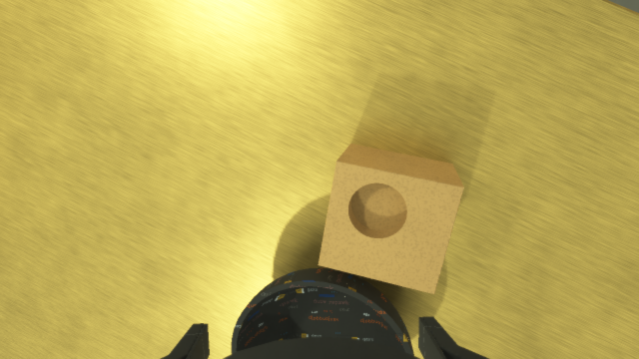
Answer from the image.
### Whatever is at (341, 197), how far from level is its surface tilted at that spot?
0°

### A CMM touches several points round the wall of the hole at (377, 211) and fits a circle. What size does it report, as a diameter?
4.1 cm

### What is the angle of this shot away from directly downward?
19°

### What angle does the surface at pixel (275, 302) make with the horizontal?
53°

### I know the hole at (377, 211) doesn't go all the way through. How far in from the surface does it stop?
1.5 cm

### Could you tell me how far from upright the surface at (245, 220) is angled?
90°

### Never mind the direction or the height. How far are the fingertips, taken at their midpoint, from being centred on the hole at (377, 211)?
1.2 cm

